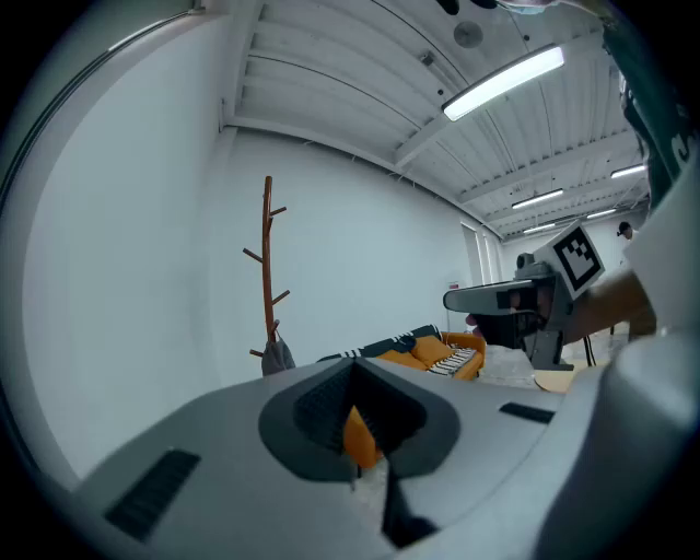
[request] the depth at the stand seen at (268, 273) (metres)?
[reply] ~0.597 m
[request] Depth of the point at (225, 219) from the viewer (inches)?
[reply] ~36.8 in
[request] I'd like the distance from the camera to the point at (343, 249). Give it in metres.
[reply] ~1.377 m
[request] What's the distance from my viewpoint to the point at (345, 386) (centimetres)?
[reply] ~9.1 cm
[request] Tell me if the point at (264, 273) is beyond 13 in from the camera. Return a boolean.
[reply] true
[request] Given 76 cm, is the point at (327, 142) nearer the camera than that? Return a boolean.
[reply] false
